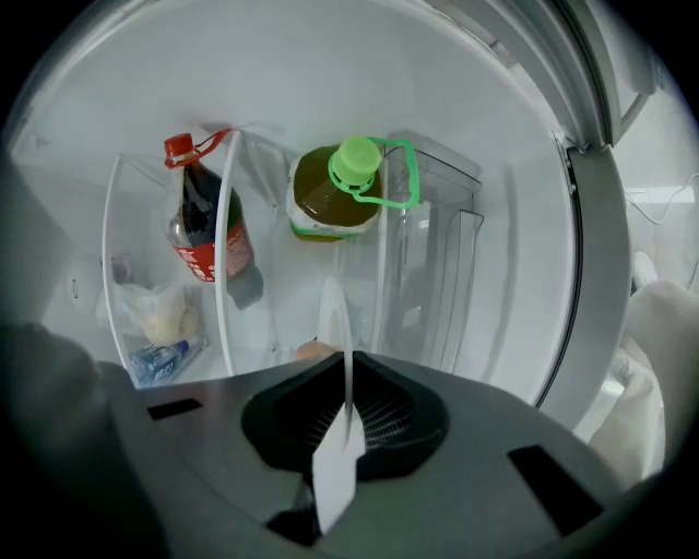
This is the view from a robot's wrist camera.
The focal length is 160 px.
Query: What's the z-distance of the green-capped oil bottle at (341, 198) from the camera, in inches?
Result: 5.4 inches
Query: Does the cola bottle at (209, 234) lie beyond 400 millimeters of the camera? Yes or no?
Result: no
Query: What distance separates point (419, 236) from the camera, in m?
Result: 0.188 meters
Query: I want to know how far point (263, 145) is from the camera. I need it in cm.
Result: 16.1 centimeters
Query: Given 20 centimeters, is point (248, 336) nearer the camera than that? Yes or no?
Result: no
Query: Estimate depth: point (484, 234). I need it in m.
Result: 0.193 meters
